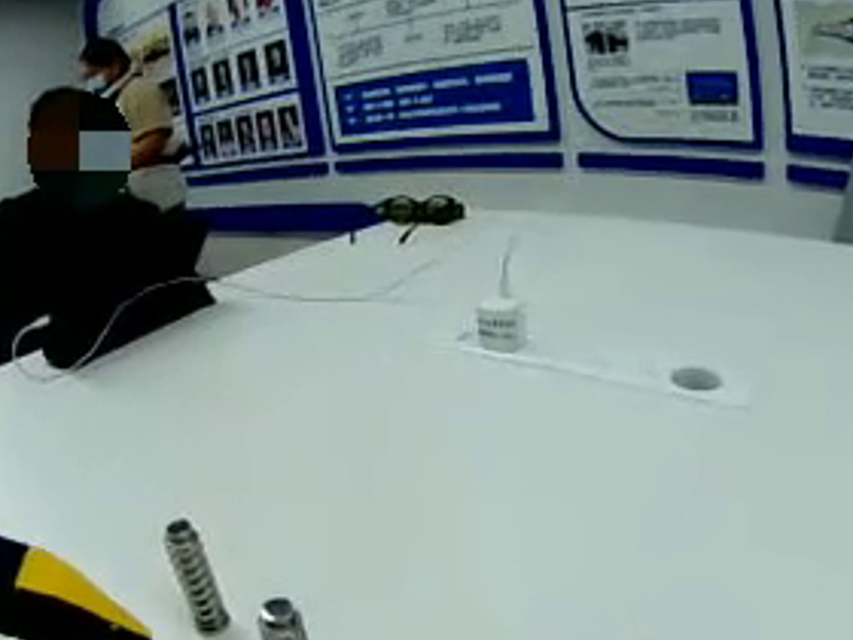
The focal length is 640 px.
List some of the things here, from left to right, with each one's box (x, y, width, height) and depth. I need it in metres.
metal spring: [165, 518, 63, 116], 0.257 m
black glasses: [375, 195, 91, 49], 1.105 m
small white bottle: [475, 241, 52, 113], 0.516 m

